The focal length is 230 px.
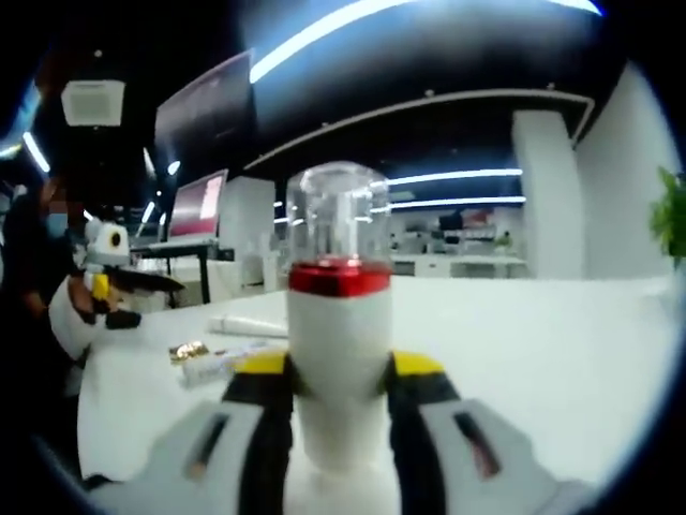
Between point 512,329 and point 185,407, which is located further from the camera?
point 512,329

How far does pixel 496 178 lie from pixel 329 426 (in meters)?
5.568

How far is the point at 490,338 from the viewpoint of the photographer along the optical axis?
0.936ft

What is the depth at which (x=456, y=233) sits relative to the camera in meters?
4.592

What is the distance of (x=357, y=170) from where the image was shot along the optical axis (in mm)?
87

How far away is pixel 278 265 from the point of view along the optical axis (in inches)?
144.95

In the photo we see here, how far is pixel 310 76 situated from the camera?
6.433 feet

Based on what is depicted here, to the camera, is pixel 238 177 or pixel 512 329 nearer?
pixel 512 329

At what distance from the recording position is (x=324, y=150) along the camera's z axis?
4.031m

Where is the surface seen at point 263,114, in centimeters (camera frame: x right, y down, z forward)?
(-111.5, -201.2, 262.2)

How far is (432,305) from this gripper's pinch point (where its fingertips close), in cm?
45.5

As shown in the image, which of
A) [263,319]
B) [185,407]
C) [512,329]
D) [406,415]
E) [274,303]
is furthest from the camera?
[274,303]

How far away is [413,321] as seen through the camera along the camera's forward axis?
41.5 centimetres

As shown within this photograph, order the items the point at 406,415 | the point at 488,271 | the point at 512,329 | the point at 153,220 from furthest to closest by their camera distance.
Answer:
the point at 153,220
the point at 488,271
the point at 512,329
the point at 406,415

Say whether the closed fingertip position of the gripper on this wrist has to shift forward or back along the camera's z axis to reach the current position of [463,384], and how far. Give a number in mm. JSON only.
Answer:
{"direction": "forward", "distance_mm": 60}

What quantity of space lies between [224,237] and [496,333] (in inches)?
196.72

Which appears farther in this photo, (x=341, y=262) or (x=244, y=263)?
(x=244, y=263)

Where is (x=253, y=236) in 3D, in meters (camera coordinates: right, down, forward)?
(-1.896, -0.397, 4.605)

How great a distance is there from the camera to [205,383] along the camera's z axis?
193mm

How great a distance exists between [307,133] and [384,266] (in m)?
3.613

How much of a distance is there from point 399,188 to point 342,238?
5.179 meters

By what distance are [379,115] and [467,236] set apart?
11.084 feet

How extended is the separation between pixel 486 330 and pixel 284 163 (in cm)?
496.8

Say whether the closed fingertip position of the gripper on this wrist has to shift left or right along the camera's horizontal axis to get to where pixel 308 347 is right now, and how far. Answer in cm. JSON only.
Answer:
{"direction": "left", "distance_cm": 2.4}

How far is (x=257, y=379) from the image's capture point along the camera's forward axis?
0.075 m

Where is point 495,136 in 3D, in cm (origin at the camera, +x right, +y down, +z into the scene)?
(244.9, -187.1, 256.6)

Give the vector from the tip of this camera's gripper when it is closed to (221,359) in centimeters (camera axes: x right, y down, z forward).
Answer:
(-14.8, 6.5, 8.2)
